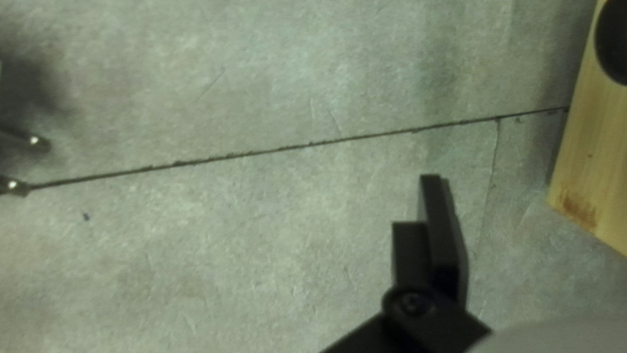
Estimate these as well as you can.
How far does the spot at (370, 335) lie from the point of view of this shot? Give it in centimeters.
10.5 cm
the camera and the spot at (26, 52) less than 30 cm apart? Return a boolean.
True
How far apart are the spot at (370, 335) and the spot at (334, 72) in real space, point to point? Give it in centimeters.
9.9 cm
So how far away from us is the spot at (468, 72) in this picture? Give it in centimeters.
20.2 cm
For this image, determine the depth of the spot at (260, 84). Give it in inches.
6.9 in
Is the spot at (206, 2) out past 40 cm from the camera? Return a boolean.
False
